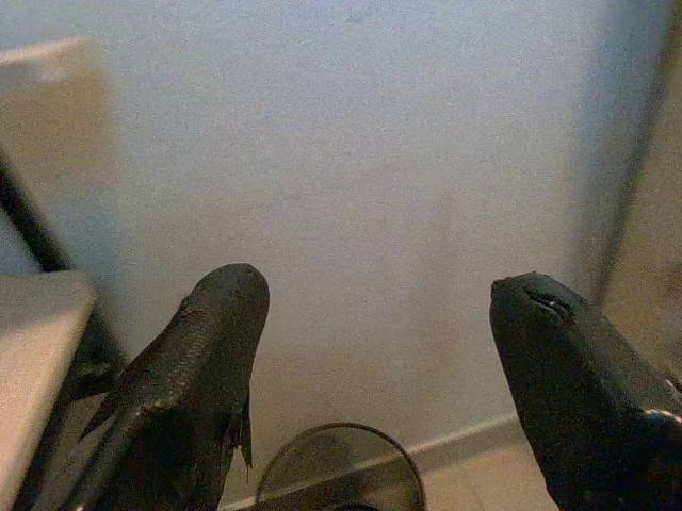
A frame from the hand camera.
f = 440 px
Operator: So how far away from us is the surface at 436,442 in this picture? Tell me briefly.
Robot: 33.9 in or so.
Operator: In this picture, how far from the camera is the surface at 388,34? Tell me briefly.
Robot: Around 17.9 in.
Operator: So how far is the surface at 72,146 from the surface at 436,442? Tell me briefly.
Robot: approx 30.9 in
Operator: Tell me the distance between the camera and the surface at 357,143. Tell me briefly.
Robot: About 20.2 in from the camera.
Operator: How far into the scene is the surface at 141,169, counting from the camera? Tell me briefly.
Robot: I'd say 18.2 in.
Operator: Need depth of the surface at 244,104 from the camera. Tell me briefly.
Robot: The camera is 18.0 in from the surface at 244,104.
